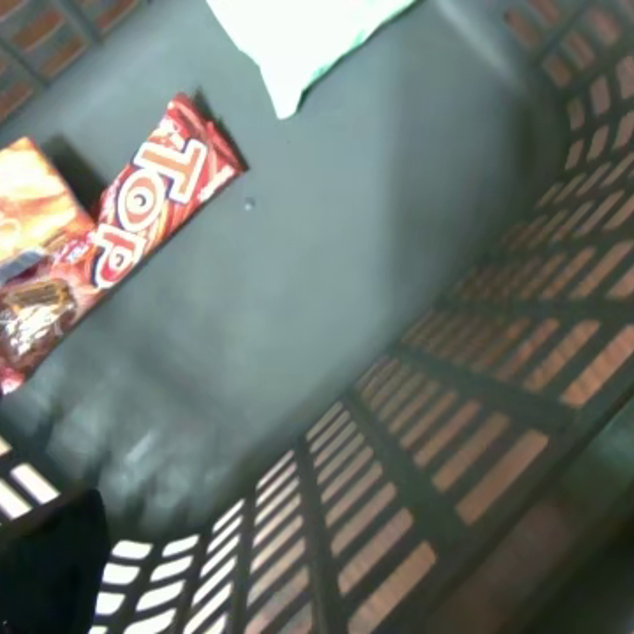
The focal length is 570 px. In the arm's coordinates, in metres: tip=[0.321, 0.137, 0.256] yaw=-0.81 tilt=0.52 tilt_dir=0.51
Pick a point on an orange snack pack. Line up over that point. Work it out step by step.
Orange snack pack: at (4, 213)
Going straight down, the gripper lands at: (319, 400)
Offset right in the picture ≈ -0.137 m
Offset up in the picture ≈ 0.084 m
Picture right, in the arm's axes = (cos(yaw), sin(yaw)) = (cos(-0.81), sin(-0.81)) = (0.689, -0.724)
Picture up, in the arm's axes = (-sin(yaw), cos(yaw)) = (0.724, 0.689)
Move = offset right · picture right + offset up · picture up = -0.137 · (0.689, -0.724) + 0.084 · (0.724, 0.689) = (-0.034, 0.157) m
New position = tip + move = (0.321, 0.137) + (-0.034, 0.157) = (0.287, 0.294) m
Length of the move = √((-0.034)² + 0.157²) = 0.161 m
Lined up before the move (within 0.02 m)? 0.161 ≥ 0.02, so no
